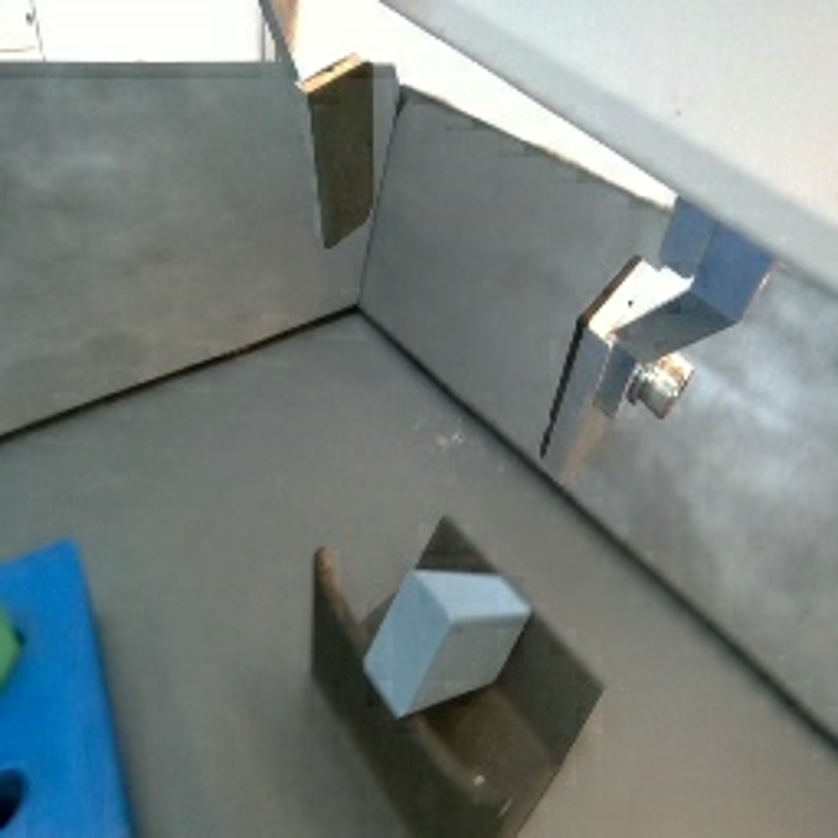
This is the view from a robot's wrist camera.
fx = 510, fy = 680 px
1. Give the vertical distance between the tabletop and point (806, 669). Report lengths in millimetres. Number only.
18
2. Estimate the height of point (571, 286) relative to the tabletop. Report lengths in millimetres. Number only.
92
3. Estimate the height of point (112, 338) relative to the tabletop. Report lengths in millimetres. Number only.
33
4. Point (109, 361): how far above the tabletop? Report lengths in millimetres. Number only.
23
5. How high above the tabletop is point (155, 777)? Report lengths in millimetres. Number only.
0
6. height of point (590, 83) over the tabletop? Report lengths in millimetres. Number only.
255
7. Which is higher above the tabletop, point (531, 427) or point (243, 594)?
point (531, 427)
